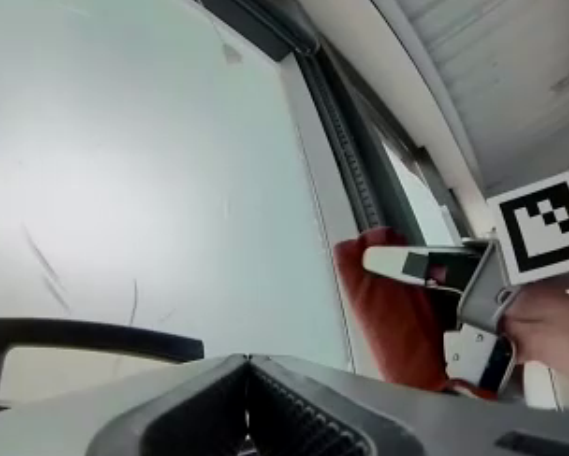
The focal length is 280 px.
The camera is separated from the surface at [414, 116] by 1995 mm.
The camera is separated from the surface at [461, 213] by 2910 mm.
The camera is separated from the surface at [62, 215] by 167 mm.
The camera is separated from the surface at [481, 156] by 2885 mm.
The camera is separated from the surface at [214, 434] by 83 mm.
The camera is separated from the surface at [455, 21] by 1556 mm.
